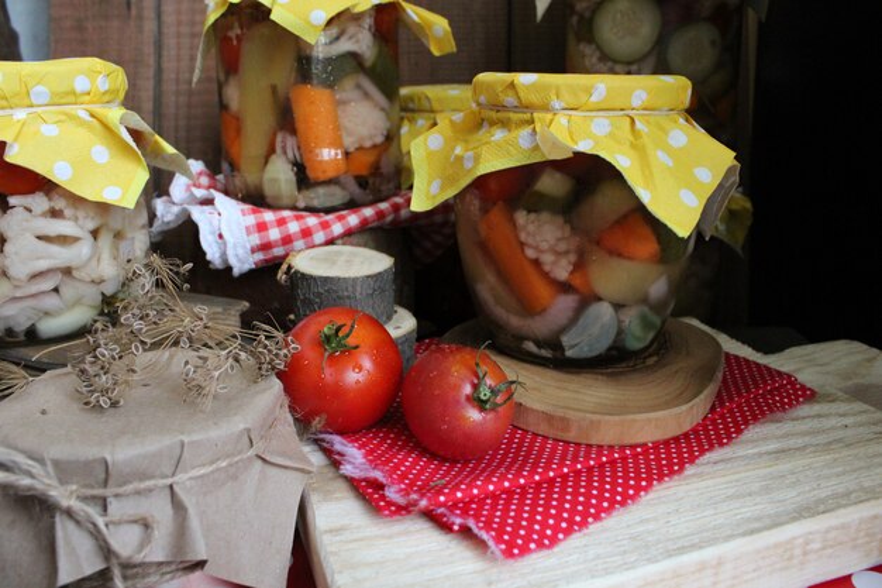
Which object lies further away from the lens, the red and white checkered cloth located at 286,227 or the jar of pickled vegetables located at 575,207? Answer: red and white checkered cloth
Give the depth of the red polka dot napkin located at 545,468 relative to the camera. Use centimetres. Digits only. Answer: 63.3
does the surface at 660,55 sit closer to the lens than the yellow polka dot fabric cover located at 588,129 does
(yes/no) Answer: no
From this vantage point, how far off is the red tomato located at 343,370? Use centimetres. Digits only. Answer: 65.4
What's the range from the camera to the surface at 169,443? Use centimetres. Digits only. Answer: 53.1
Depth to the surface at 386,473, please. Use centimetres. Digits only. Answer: 63.0
